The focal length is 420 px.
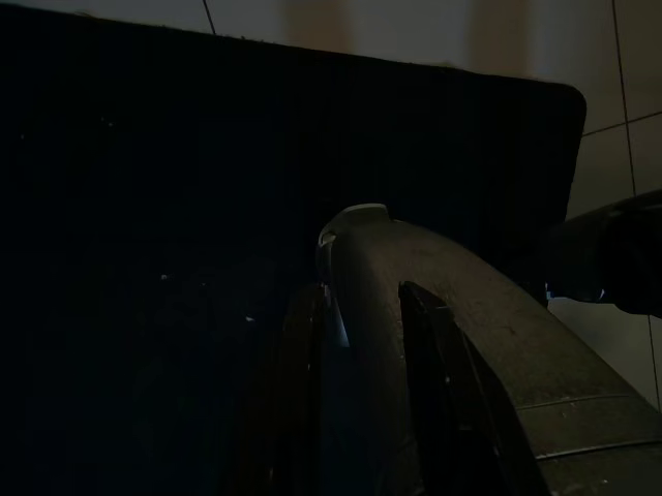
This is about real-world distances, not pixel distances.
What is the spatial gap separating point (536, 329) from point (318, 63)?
41.5 centimetres

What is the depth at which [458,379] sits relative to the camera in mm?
77

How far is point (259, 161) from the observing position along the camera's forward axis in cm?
44.8

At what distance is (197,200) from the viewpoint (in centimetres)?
43.1

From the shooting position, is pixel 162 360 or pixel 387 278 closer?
pixel 387 278

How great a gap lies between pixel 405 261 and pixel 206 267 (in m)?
0.30

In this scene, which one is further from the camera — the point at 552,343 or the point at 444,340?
the point at 552,343

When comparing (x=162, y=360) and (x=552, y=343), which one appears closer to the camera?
(x=552, y=343)

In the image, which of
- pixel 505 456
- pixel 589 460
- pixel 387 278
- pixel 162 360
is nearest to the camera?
pixel 505 456

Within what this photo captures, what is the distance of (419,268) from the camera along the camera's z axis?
0.16m

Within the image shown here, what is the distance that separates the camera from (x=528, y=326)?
0.13m

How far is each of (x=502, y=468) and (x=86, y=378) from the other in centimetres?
43.5

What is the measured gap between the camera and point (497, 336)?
12.3cm

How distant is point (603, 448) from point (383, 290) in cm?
8.0

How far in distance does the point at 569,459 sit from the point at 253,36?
18.25 inches

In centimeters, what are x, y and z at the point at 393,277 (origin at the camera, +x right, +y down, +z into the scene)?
(2.2, 1.1, 15.9)

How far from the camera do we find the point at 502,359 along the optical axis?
0.12 metres

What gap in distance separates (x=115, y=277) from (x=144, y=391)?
0.12m

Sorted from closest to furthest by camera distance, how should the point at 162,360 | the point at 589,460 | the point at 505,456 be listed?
1. the point at 505,456
2. the point at 589,460
3. the point at 162,360

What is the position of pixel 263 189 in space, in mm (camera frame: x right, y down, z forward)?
(-75, -61, 449)

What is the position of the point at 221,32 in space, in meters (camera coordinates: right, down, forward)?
(-0.116, -0.222, 0.434)

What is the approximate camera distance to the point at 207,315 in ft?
1.40

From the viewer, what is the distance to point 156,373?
16.27 inches
